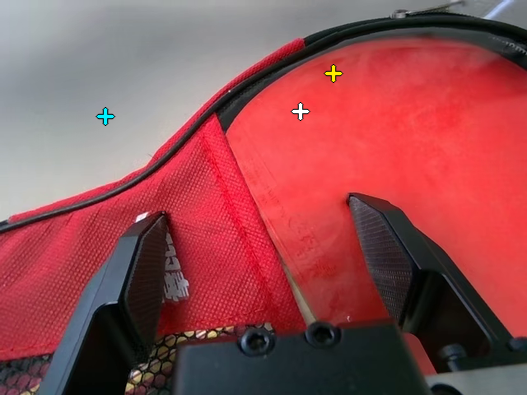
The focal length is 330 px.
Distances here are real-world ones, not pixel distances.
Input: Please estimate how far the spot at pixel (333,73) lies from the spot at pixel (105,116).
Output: 10.6 cm
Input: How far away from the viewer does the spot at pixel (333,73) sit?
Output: 14.5 cm
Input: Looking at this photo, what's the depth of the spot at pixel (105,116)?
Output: 15.1 cm
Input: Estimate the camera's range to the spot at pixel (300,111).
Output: 14.0 cm
